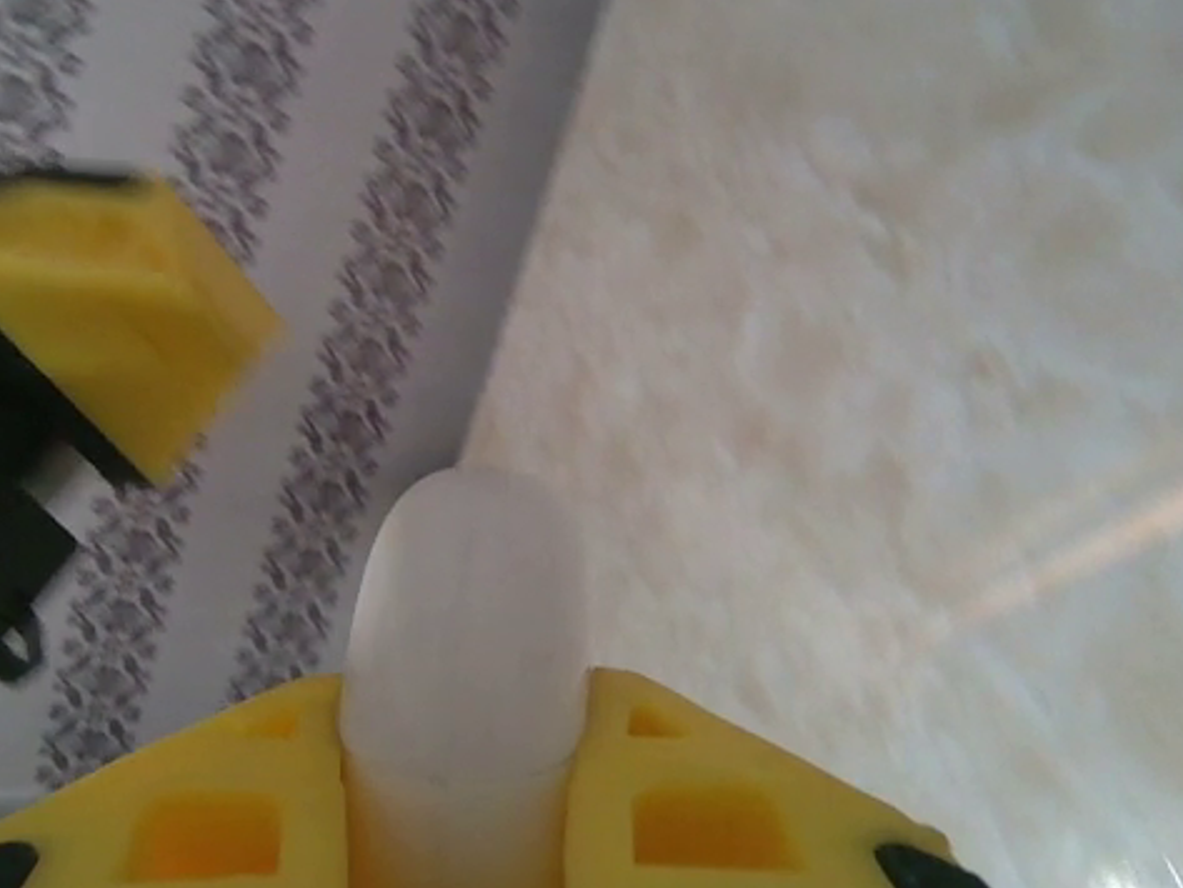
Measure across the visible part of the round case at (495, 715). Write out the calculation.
Actual size ≈ 1.9 cm
Edge pixels: (341, 702), (582, 723)
Size in pixels = √((582 − 341)² + (723 − 702)²) = 242 px
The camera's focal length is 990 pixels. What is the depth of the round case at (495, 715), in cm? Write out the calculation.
Depth = focal length × actual size / size in pixels = 990 × 1.9 / 242 = 7.8 cm
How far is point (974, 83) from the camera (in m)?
0.366
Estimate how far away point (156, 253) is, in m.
0.137
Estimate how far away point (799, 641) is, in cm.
39.6
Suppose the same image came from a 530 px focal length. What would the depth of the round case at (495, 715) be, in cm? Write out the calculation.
Depth = focal length × actual size / size in pixels = 530 × 1.9 / 242 = 4.2 cm
